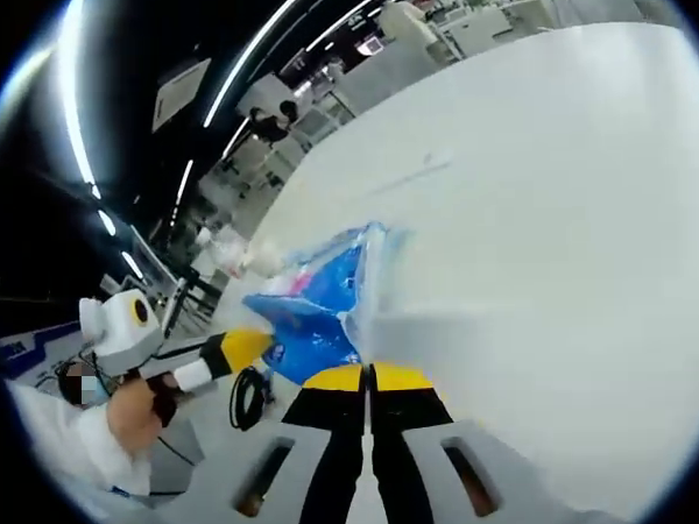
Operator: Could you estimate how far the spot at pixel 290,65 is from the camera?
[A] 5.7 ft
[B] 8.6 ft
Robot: [B]
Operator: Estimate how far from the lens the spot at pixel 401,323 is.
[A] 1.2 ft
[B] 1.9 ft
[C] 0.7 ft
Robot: [C]
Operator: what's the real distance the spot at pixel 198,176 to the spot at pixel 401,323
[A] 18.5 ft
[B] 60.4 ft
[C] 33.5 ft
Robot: [A]
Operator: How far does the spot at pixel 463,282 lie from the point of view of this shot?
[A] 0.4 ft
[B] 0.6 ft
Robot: [B]
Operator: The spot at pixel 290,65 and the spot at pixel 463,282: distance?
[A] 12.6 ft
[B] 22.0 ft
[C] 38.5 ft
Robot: [A]
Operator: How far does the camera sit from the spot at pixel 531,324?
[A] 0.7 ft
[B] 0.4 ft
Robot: [B]
